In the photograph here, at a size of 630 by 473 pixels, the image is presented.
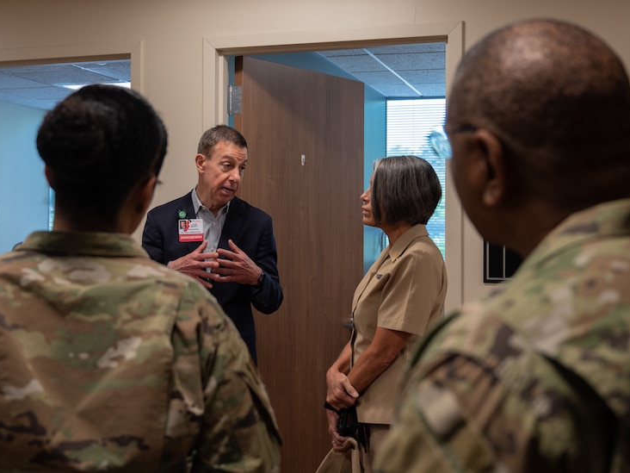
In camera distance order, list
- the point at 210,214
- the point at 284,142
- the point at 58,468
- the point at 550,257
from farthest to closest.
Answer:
1. the point at 284,142
2. the point at 210,214
3. the point at 58,468
4. the point at 550,257

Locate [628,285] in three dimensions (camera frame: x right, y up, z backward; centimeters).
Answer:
(26, -4, -60)

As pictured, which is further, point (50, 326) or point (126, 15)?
point (126, 15)

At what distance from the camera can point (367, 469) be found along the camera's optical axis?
7.32ft

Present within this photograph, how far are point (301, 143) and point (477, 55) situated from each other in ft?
9.34

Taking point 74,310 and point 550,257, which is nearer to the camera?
point 550,257

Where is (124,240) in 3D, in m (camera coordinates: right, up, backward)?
(-0.29, -0.01, -1.08)

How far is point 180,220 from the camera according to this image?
2.73 m

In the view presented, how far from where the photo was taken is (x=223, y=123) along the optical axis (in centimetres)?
321

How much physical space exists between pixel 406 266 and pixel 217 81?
56.8 inches

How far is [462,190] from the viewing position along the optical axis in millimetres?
802

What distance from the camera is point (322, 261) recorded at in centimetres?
366

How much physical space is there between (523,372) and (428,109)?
632 cm

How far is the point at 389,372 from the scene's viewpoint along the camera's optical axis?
221 centimetres

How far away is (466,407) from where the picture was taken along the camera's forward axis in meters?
0.60

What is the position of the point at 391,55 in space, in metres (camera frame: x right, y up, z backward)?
(0.52, 1.23, -4.89)

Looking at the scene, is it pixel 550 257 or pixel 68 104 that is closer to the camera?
pixel 550 257

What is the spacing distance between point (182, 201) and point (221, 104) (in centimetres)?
61

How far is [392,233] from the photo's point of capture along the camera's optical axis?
236 centimetres

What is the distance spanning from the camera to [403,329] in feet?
7.03

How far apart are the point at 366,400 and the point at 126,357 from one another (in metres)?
1.34

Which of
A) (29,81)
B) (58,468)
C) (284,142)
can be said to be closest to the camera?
(58,468)

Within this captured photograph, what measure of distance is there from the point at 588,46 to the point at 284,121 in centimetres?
283
